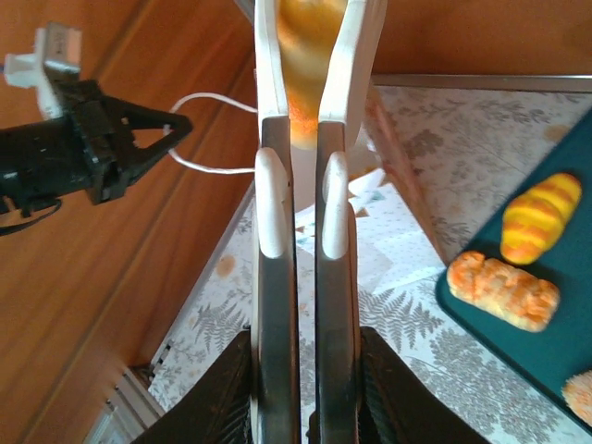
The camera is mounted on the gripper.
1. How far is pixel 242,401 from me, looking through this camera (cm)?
7.2 cm
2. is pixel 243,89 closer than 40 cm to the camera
No
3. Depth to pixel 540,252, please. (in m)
0.407 m
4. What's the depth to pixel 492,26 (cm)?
50.9 cm
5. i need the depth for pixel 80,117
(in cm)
25.4 cm
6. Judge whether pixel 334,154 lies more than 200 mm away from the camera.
No
